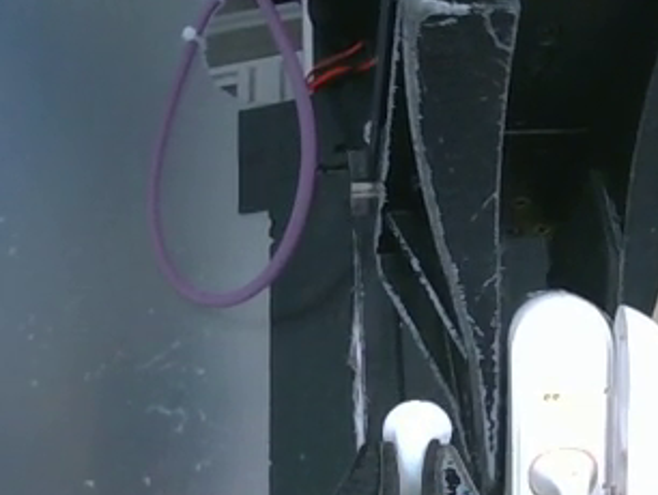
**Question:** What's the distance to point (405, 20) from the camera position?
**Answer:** about 166 mm

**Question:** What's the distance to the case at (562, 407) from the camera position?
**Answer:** about 184 mm

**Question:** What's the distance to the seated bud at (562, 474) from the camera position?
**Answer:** about 182 mm

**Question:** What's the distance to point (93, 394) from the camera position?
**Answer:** about 468 mm

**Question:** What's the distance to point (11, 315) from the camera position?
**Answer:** about 505 mm

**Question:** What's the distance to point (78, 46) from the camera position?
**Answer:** about 568 mm

